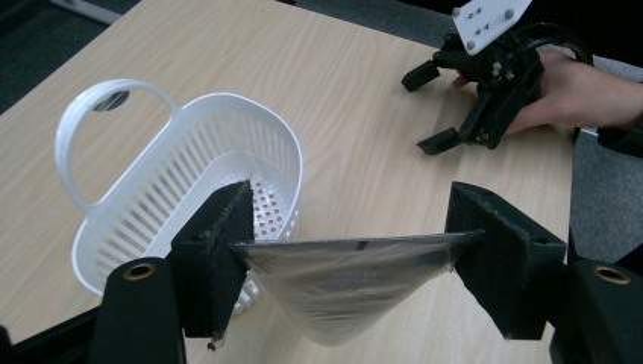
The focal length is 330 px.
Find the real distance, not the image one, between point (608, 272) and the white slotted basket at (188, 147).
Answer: 26.7cm
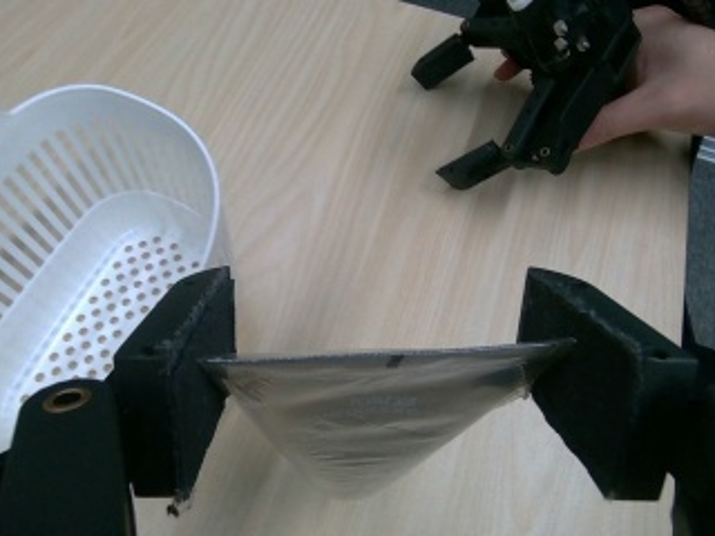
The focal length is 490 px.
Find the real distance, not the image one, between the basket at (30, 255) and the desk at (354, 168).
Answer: 19.6cm
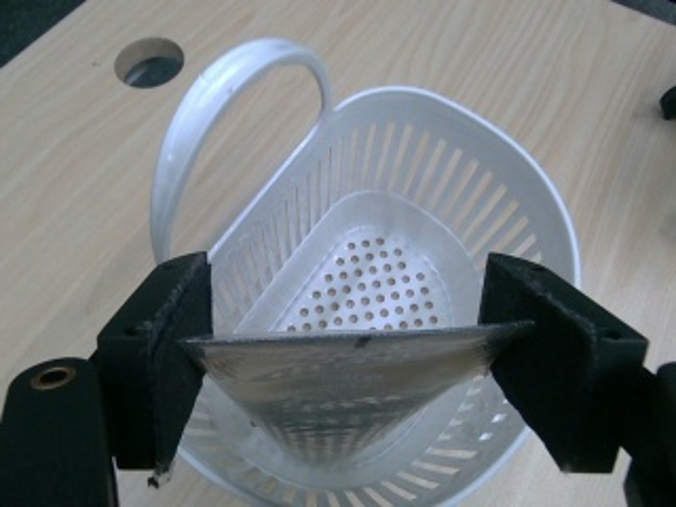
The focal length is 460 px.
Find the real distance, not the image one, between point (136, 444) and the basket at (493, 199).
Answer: 17.3cm
